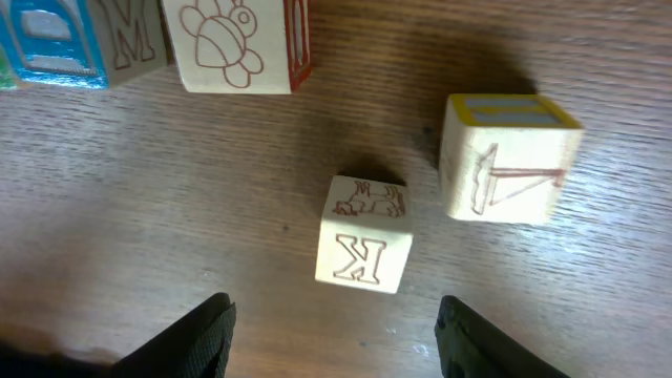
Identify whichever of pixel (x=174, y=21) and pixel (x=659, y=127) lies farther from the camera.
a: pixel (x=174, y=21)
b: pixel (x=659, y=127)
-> b: pixel (x=659, y=127)
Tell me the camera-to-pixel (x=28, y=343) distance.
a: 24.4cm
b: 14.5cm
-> a: 24.4cm
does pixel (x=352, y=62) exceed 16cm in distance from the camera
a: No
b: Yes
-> a: No
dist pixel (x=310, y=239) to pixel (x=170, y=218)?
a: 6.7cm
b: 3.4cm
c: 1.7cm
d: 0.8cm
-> a: 6.7cm
